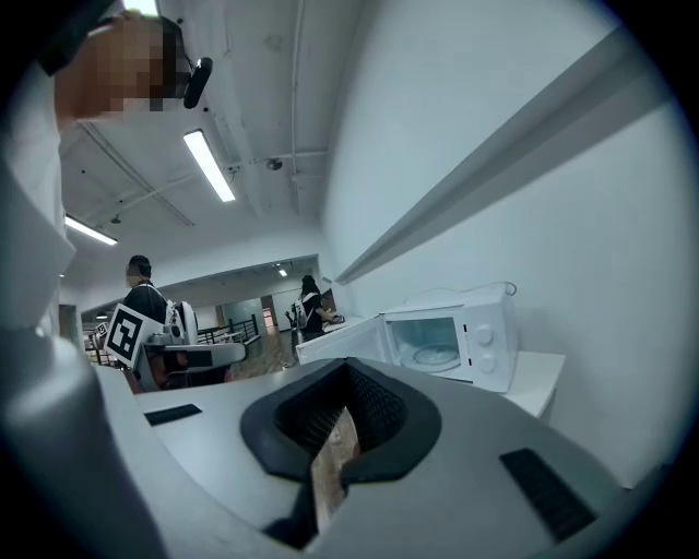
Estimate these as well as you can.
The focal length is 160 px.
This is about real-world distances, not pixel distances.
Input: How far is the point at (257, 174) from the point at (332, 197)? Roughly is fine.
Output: about 130 centimetres
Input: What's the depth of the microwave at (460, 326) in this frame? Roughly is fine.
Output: about 40 centimetres
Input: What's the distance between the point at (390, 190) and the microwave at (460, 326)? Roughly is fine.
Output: about 89 centimetres
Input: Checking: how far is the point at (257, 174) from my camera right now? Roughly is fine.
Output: about 216 centimetres
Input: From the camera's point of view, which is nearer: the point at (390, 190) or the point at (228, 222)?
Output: the point at (390, 190)
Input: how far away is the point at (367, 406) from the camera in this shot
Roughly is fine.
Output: about 8 centimetres
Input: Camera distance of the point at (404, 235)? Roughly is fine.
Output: about 117 centimetres
